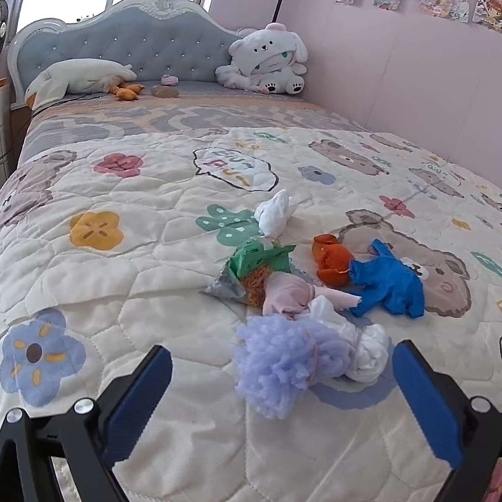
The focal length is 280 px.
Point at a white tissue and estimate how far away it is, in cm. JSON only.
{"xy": [275, 212], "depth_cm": 31.4}
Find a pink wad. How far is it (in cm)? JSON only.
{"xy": [291, 296], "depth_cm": 21.4}
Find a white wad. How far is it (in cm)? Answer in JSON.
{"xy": [364, 350], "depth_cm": 19.7}
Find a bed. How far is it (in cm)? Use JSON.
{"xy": [107, 277], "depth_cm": 20.8}
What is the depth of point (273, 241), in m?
0.26
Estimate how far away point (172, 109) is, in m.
0.88
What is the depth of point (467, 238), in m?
0.53
